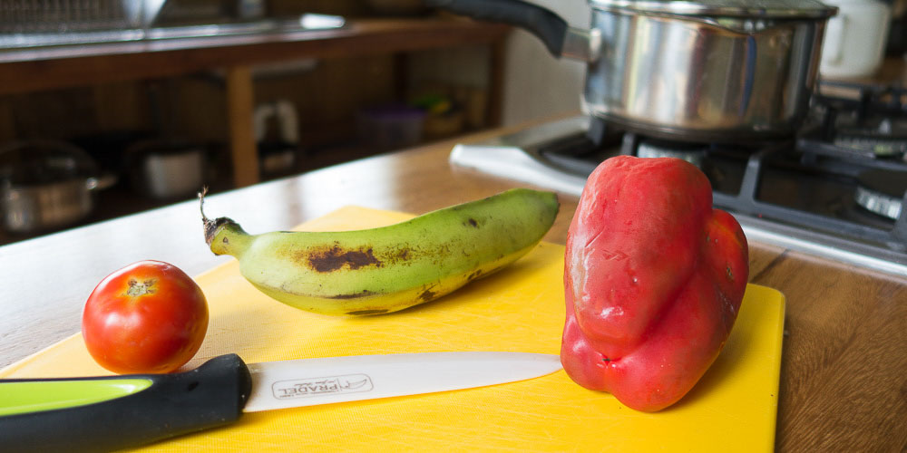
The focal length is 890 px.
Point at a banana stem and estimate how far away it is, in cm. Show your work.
Location: (222, 232)
Edge pixels: (199, 192), (240, 254)
Span in the image = sqrt((240 - 199)**2 + (254 - 192)**2) = 74 px
Physical span ~ 3.8 cm
Depth = focal length * physical span / span in the image = 890 * 3.8 / 74 = 45.7 cm
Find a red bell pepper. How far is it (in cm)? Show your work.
Location: (649, 281)
Edge pixels: (637, 408), (662, 158)
Span in the image = sqrt((662 - 637)**2 + (408 - 158)**2) = 251 px
Physical span ~ 10.9 cm
Depth = focal length * physical span / span in the image = 890 * 10.9 / 251 = 38.6 cm
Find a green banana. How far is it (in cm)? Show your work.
Location: (388, 254)
Edge pixels: (241, 273), (546, 232)
Span in the image = sqrt((546 - 241)**2 + (273 - 232)**2) = 308 px
Physical span ~ 15.8 cm
Depth = focal length * physical span / span in the image = 890 * 15.8 / 308 = 45.7 cm
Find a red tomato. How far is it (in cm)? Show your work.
Location: (145, 319)
Edge pixels: (83, 337), (206, 301)
Span in the image = sqrt((206 - 83)**2 + (337 - 301)**2) = 128 px
Physical span ~ 5.8 cm
Depth = focal length * physical span / span in the image = 890 * 5.8 / 128 = 40.3 cm
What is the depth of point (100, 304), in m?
0.41
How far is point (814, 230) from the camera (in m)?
0.55
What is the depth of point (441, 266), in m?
0.47
